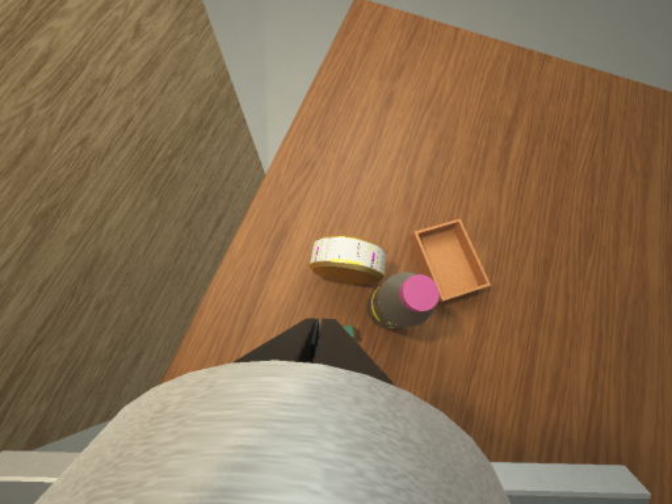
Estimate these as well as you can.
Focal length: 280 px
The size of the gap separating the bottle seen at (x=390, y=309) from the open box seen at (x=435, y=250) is 3.4 cm.
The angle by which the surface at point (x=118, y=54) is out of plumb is 0 degrees.
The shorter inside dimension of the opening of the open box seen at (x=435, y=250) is 5.8 cm.
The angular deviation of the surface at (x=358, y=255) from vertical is 78 degrees.
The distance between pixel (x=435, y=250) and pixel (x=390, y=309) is 15.4 cm.
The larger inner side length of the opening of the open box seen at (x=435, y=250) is 8.5 cm.
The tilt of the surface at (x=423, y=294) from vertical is 90 degrees.
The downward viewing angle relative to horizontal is 73 degrees.
